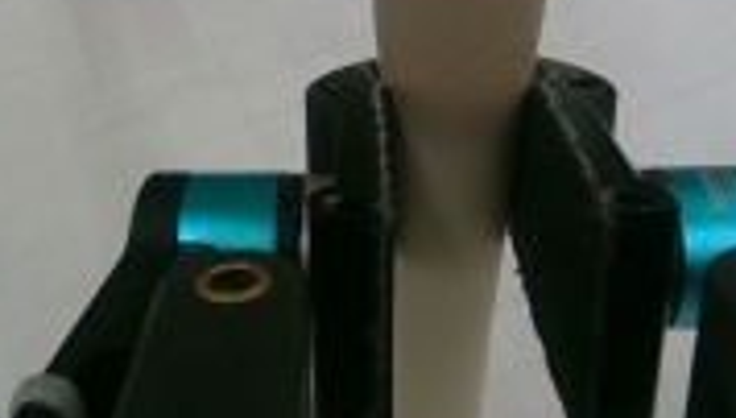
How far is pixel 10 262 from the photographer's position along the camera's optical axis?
0.299 m

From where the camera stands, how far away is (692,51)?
32.6 centimetres

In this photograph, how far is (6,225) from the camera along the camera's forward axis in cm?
30.6

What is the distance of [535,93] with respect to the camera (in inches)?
3.38

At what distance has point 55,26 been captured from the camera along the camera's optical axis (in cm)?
34.8

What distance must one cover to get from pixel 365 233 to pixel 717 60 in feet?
0.945

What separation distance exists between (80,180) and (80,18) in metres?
0.076

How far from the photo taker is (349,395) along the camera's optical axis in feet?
0.250

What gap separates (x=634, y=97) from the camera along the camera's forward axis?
1.042 feet

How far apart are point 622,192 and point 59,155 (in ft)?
0.926

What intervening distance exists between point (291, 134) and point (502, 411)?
0.118 m

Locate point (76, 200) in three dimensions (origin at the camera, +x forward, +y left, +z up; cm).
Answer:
(31.0, 10.0, 0.3)

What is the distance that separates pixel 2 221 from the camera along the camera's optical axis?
12.11 inches

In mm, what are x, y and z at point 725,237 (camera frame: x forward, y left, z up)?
(70, -28, -2)

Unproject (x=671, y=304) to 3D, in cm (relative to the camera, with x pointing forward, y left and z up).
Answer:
(7.2, -2.4, -0.7)

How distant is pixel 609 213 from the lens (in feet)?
0.224
